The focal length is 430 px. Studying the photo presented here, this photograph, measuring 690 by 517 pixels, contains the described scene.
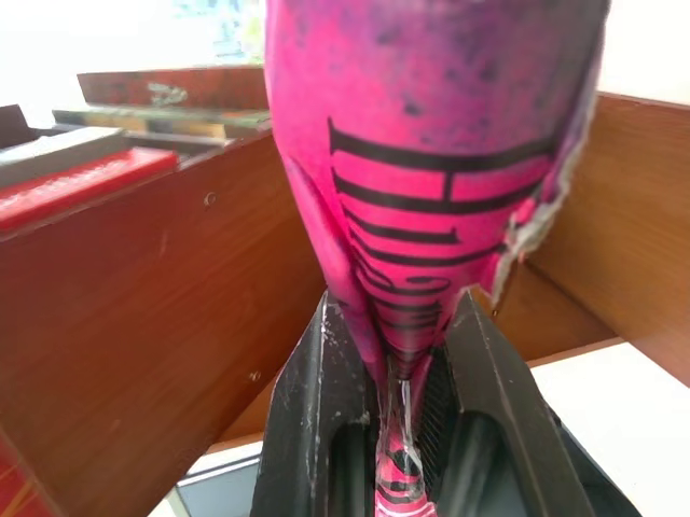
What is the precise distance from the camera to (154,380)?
233 millimetres

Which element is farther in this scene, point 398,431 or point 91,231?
point 91,231

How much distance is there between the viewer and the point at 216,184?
23.5cm

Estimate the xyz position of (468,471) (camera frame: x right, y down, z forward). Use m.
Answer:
(0.019, 0.032, 0.064)

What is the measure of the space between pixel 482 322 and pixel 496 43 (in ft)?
0.151

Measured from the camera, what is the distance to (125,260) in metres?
0.197

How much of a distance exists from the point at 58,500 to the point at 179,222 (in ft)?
0.475

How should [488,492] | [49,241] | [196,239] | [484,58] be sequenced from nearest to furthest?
[484,58], [488,492], [49,241], [196,239]

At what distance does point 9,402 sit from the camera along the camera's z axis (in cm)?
16.9

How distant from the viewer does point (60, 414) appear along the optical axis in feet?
0.621

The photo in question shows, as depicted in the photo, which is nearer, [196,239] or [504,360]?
[504,360]

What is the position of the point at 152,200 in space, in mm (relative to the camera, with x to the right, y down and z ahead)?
(-92, -28, 202)

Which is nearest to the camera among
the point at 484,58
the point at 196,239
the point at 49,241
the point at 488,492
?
the point at 484,58

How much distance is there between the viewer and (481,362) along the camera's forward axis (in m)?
0.066

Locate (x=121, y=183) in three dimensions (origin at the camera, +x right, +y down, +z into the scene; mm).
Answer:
(-101, -35, 190)

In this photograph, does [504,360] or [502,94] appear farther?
[504,360]

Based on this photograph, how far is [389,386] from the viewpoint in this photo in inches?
2.79

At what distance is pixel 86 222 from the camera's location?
176 mm

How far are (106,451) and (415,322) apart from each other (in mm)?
225

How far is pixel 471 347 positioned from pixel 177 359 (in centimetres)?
21.6

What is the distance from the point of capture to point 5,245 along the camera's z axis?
15.1cm

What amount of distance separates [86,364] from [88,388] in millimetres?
13

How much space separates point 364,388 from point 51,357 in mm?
173
